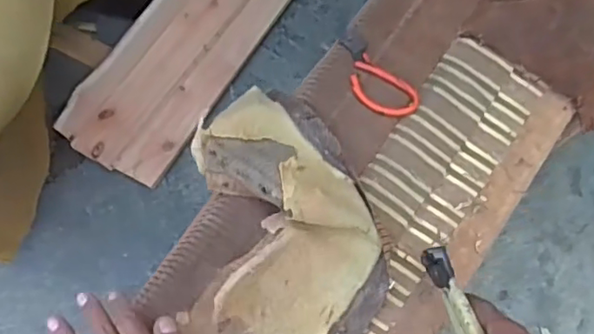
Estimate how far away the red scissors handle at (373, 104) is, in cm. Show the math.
Endpoints: (350, 75), (415, 111)
Real size ≈ 8.3 cm
Size in the image = √((415 - 350)² + (111 - 75)²) = 74 px
Focal length ≈ 570 px
Depth = focal length · real size / size in the image = 570 · 8.3 / 74 = 63.9 cm
